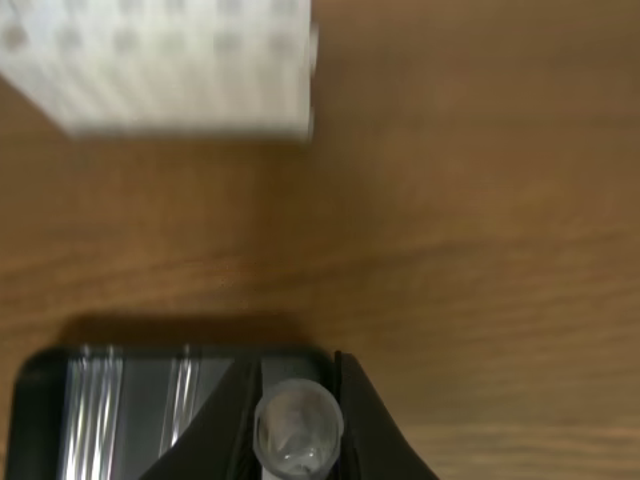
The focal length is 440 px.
- Estimate the camera's range to the black tray at (x=40, y=399). Give it in cm. Roughly is fine. Tell me briefly.
- Approximately 25 centimeters.
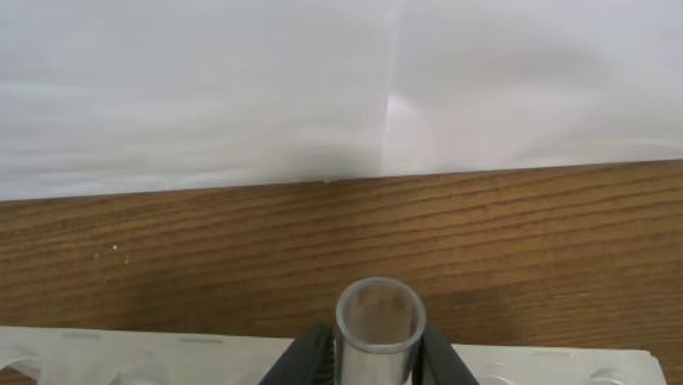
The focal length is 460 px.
- Estimate the camera's range to the spot at pixel (x=626, y=75). Give it in cm. Roughly is fine. Tell me briefly.
- Approximately 23 centimeters.
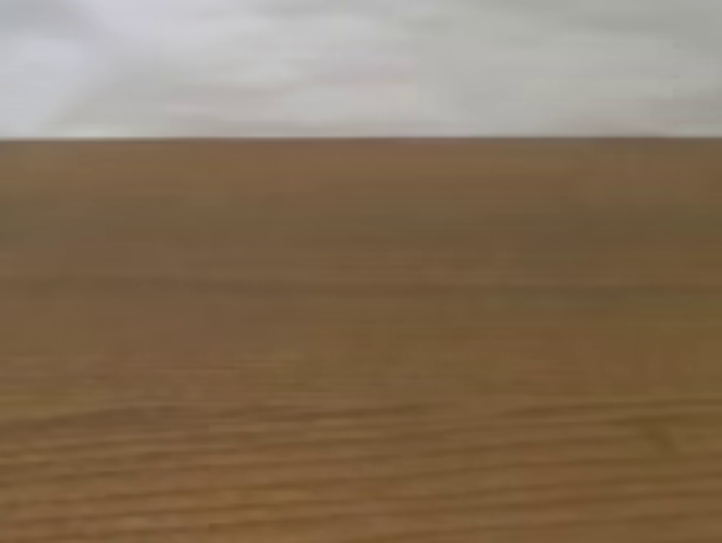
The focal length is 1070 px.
- Estimate the camera's range to the spot at pixel (x=478, y=83). Give it in cm. Roughly is fine. Tell me briefly.
- Approximately 62 centimeters.
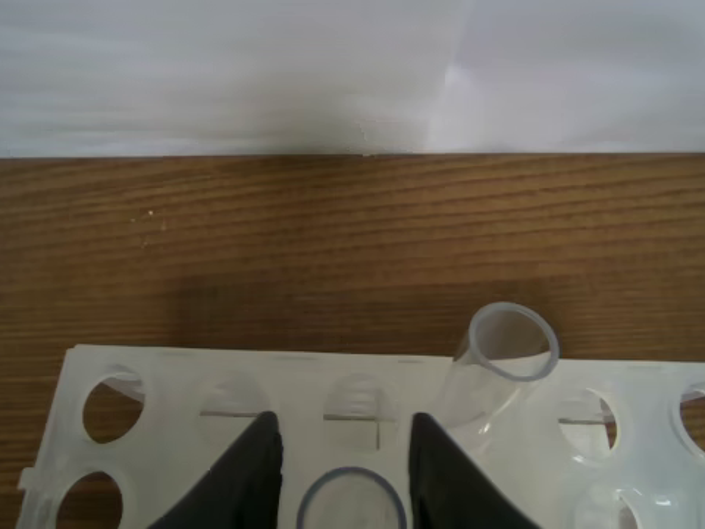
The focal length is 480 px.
- Estimate the camera's range to the spot at pixel (x=699, y=127). Give it in cm. Roughly is fine. Tell me briefly.
- Approximately 26 centimeters.
